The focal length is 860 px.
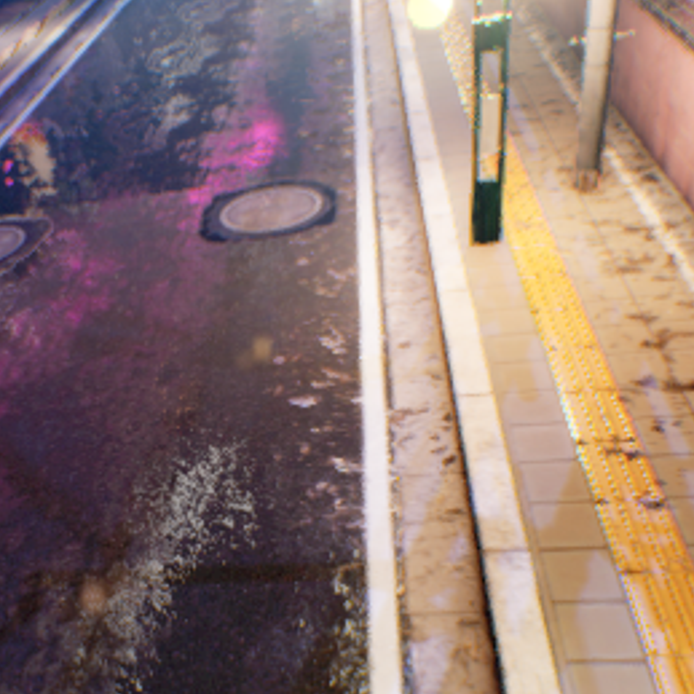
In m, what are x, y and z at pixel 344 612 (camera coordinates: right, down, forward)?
(-0.03, 1.41, 4.45)

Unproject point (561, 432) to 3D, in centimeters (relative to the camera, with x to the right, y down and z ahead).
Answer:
(120, 54, 529)

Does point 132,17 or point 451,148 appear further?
point 132,17

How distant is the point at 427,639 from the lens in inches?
168

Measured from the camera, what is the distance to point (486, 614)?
4.35 m

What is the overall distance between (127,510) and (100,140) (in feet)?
25.8

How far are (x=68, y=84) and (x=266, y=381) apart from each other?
10.4m

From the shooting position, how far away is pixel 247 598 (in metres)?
4.56

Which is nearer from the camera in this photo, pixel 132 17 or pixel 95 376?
pixel 95 376

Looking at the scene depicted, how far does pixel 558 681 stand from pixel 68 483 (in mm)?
3317

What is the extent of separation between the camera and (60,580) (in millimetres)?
4746

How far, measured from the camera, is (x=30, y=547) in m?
4.99

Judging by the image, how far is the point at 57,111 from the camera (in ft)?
43.7

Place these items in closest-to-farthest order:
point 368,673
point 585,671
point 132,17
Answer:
point 585,671 → point 368,673 → point 132,17

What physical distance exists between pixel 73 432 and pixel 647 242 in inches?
180

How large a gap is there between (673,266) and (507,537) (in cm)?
309

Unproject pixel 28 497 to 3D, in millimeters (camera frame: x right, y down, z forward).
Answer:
(-2153, 1012, 5419)

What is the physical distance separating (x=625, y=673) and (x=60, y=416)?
4.20 meters

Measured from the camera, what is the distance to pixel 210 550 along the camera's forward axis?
16.1ft

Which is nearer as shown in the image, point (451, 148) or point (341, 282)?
point (341, 282)

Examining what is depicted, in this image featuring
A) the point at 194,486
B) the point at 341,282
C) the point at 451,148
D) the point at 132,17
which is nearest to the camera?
the point at 194,486

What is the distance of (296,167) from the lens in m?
10.0

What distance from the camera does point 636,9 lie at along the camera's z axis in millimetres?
8482
